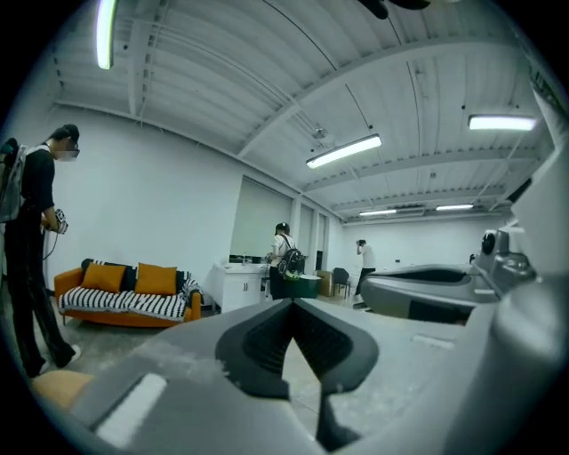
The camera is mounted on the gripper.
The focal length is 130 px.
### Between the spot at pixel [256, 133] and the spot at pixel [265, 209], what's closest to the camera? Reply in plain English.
Looking at the spot at pixel [256, 133] and the spot at pixel [265, 209], the camera sits closer to the spot at pixel [256, 133].

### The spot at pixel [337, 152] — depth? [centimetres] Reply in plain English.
Relative to the camera, the spot at pixel [337, 152] sits at a depth of 163 centimetres.

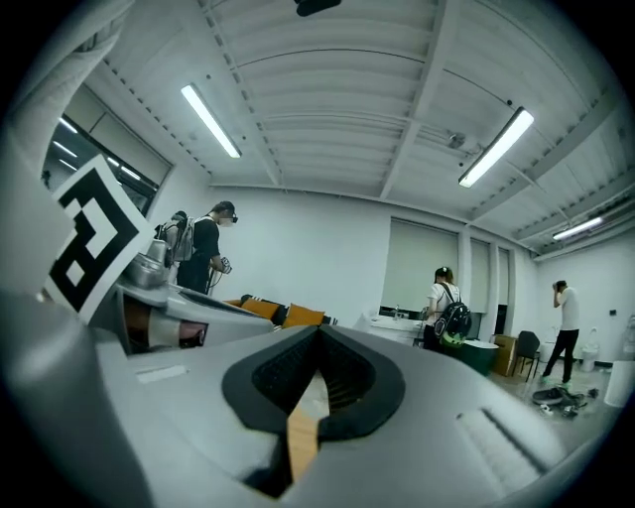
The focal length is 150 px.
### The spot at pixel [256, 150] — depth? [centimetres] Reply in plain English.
Relative to the camera, the spot at pixel [256, 150] sits at a depth of 181 centimetres.

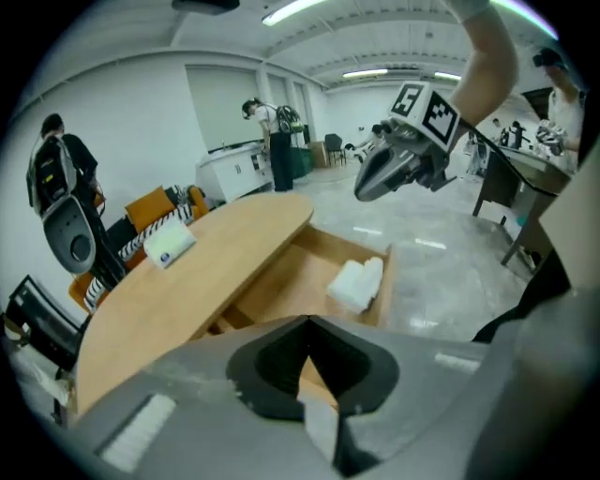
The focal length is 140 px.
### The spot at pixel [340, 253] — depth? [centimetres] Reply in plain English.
Relative to the camera, the spot at pixel [340, 253] sits at a depth of 39 centimetres.

